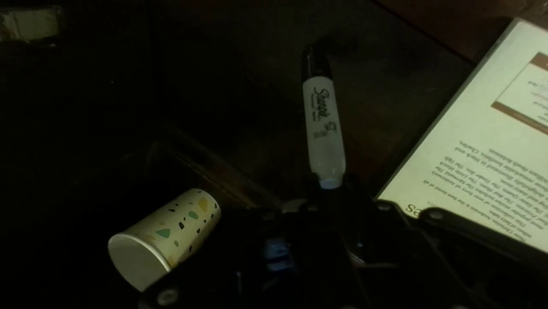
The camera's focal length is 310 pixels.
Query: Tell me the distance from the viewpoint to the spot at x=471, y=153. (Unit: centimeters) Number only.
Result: 24.3
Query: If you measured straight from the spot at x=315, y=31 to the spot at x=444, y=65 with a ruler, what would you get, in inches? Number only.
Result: 4.0
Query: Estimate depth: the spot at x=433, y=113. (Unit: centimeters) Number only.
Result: 25.3
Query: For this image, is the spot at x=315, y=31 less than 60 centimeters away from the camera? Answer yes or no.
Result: yes
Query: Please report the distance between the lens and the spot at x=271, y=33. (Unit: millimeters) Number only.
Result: 277
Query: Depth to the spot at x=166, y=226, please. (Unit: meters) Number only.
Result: 0.331
